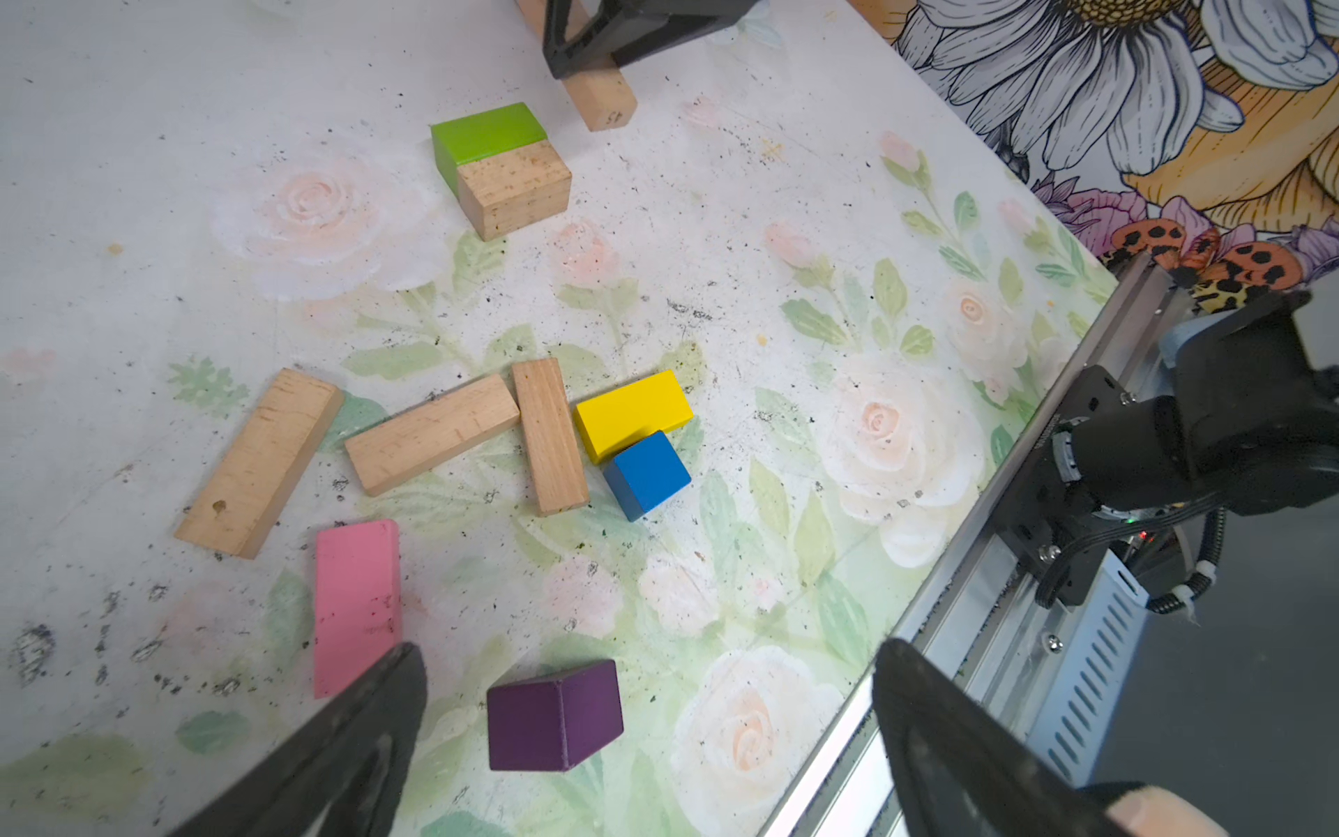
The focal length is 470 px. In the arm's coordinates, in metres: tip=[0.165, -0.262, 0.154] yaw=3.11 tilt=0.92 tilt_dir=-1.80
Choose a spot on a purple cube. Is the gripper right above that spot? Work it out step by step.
Purple cube: pixel (554, 715)
Where the gripper would land: (570, 653)
Gap right in the picture: about -0.008 m
Gap up in the picture: about -0.019 m
Picture right, in the arm's axes = (cos(yaw), sin(yaw)) = (cos(3.11), sin(3.11)) = (-1.000, 0.032)
Picture up, in the arm's axes = (-sin(yaw), cos(yaw)) = (-0.032, -1.000)
Move = gap right * picture right + gap up * picture up = -0.008 * (-1.000, 0.032) + (-0.019) * (-0.032, -1.000) = (0.009, 0.019) m
Target = tip + move = (0.165, -0.262) + (0.009, 0.019) = (0.174, -0.243) m
Distance to move = sqrt(0.009^2 + 0.019^2) = 0.021 m
Lined up (within 0.02 m)? 0.021 >= 0.02, so no
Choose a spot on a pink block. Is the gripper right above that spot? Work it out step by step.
Pink block: pixel (356, 601)
Where the gripper would land: (570, 653)
Gap right in the picture: about -0.091 m
Gap up in the picture: about 0.019 m
Picture right, in the arm's axes = (cos(yaw), sin(yaw)) = (cos(3.11), sin(3.11)) = (-1.000, 0.032)
Picture up, in the arm's axes = (-sin(yaw), cos(yaw)) = (-0.032, -1.000)
Move = gap right * picture right + gap up * picture up = -0.091 * (-1.000, 0.032) + 0.019 * (-0.032, -1.000) = (0.090, -0.022) m
Target = tip + move = (0.165, -0.262) + (0.090, -0.022) = (0.255, -0.284) m
Distance to move = sqrt(0.090^2 + (-0.022)^2) = 0.093 m
Lined up (within 0.02 m)? 0.093 >= 0.02, so no
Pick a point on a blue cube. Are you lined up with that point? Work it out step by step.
Blue cube: pixel (648, 473)
Where the gripper would land: (570, 653)
Gap right in the picture: about 0.030 m
Gap up in the picture: about 0.074 m
Picture right, in the arm's axes = (cos(yaw), sin(yaw)) = (cos(3.11), sin(3.11)) = (-1.000, 0.032)
Picture up, in the arm's axes = (-sin(yaw), cos(yaw)) = (-0.032, -1.000)
Move = gap right * picture right + gap up * picture up = 0.030 * (-1.000, 0.032) + 0.074 * (-0.032, -1.000) = (-0.032, -0.073) m
Target = tip + move = (0.165, -0.262) + (-0.032, -0.073) = (0.133, -0.335) m
Distance to move = sqrt((-0.032)^2 + (-0.073)^2) = 0.080 m
Lined up (within 0.02 m)? 0.080 >= 0.02, so no
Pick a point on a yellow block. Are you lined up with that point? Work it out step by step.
Yellow block: pixel (631, 412)
Where the gripper would land: (570, 653)
Gap right in the picture: about 0.024 m
Gap up in the picture: about 0.110 m
Picture right, in the arm's axes = (cos(yaw), sin(yaw)) = (cos(3.11), sin(3.11)) = (-1.000, 0.032)
Picture up, in the arm's axes = (-sin(yaw), cos(yaw)) = (-0.032, -1.000)
Move = gap right * picture right + gap up * picture up = 0.024 * (-1.000, 0.032) + 0.110 * (-0.032, -1.000) = (-0.028, -0.109) m
Target = tip + move = (0.165, -0.262) + (-0.028, -0.109) = (0.137, -0.371) m
Distance to move = sqrt((-0.028)^2 + (-0.109)^2) = 0.113 m
Lined up (within 0.02 m)? 0.113 >= 0.02, so no
